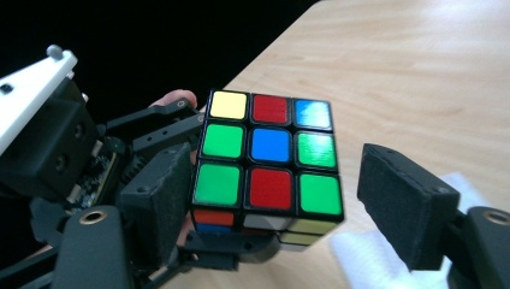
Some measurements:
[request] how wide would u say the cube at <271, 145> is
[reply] 5.5 centimeters
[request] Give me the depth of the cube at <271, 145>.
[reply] 10.8 centimeters
